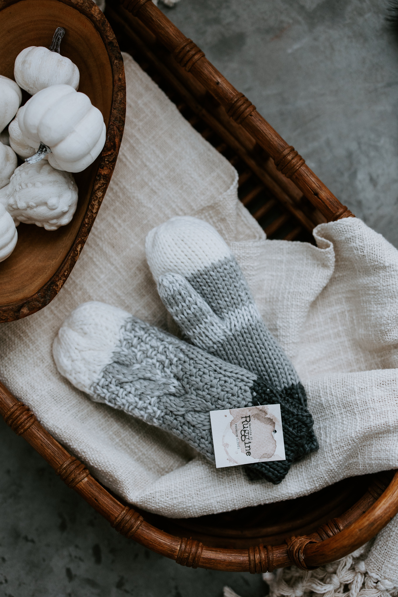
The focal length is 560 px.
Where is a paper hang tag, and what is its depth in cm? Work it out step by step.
Location: (247, 435)
Endpoints: (213, 440), (282, 430)
Apparent size = sqrt((282 - 213)**2 + (440 - 430)**2) = 70 px
Actual size ~ 6.8 cm
Distance = focal length * actual size / apparent size = 560 * 6.8 / 70 = 54.4 cm
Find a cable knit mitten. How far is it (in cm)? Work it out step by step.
Location: (163, 379)
Endpoints: (58, 332), (299, 440)
Apparent size = sqrt((299 - 58)**2 + (440 - 332)**2) = 264 px
Actual size ~ 26.8 cm
Distance = focal length * actual size / apparent size = 560 * 26.8 / 264 = 56.8 cm
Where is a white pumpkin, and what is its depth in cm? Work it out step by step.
Location: (63, 128)
Endpoints: (30, 98), (95, 157)
Apparent size = sqrt((95 - 30)**2 + (157 - 98)**2) = 88 px
Actual size ~ 7.8 cm
Distance = focal length * actual size / apparent size = 560 * 7.8 / 88 = 49.6 cm
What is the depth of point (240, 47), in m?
0.730
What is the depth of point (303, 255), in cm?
61.3
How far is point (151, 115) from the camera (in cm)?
64.5
